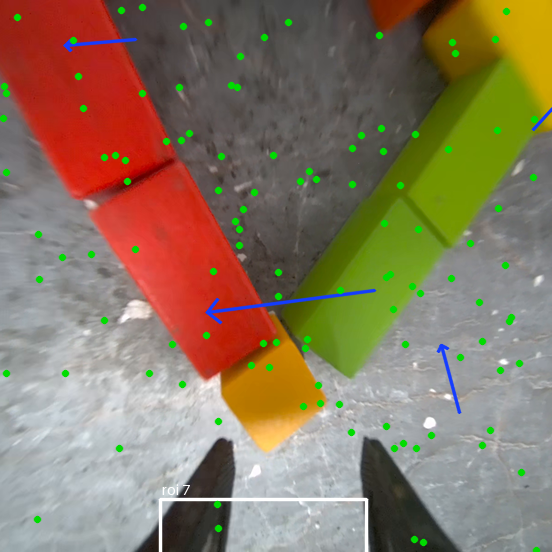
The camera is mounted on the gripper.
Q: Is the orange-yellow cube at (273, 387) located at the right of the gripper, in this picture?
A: no
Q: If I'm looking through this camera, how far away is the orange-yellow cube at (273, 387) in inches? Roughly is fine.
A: The camera is 4 in from the orange-yellow cube at (273, 387).
